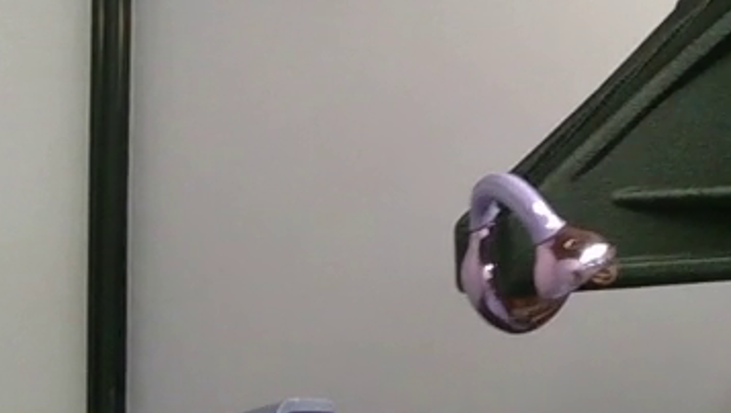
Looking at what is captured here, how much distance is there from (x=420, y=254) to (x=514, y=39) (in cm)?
21.4

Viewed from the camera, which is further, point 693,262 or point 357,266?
point 357,266

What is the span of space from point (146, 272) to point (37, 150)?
16.4 centimetres

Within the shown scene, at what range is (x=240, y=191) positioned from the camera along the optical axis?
916 millimetres

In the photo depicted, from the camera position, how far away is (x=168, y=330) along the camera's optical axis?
0.951 metres

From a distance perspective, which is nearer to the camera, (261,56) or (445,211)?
(445,211)

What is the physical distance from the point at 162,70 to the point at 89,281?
0.765 ft

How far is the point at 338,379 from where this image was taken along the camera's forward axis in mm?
864

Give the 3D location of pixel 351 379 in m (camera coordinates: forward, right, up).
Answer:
(0.859, -0.011, -0.166)

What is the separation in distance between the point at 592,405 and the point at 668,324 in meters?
0.098

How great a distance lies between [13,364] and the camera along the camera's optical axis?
886mm

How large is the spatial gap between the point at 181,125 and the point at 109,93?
0.086 metres

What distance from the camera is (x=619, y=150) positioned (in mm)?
138

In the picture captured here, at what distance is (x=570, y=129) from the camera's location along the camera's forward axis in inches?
5.68

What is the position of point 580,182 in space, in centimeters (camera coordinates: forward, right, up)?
(13.6, 3.4, 0.4)

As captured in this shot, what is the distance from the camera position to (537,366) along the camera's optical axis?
2.554 feet

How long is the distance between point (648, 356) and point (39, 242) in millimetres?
588

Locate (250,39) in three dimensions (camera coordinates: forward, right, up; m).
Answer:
(0.911, -0.111, 0.167)

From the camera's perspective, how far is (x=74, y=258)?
3.106ft

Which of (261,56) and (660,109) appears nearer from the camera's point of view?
(660,109)

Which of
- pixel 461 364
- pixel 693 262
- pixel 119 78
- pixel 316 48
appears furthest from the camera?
pixel 119 78

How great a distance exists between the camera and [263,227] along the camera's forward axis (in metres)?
0.903

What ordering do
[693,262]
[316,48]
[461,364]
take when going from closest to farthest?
[693,262], [461,364], [316,48]
